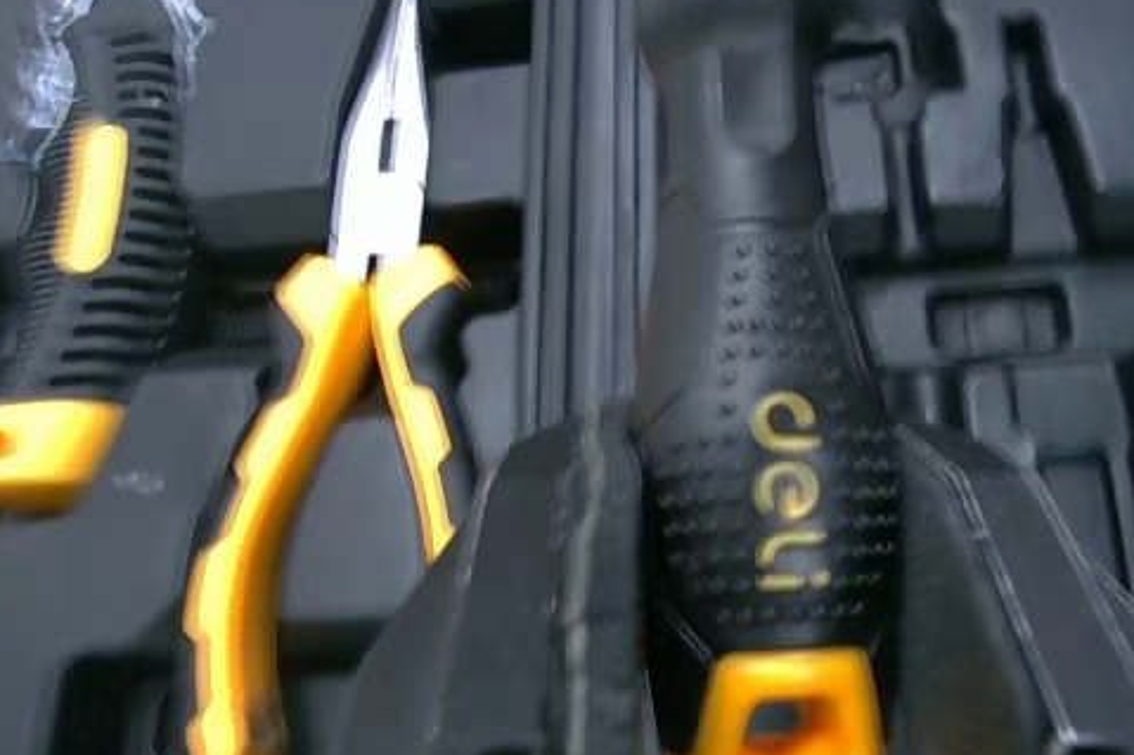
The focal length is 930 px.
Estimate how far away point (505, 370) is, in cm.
16.3
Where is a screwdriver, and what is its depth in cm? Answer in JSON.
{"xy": [758, 448], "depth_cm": 7.8}
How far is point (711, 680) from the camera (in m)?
0.08
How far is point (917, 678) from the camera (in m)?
0.08
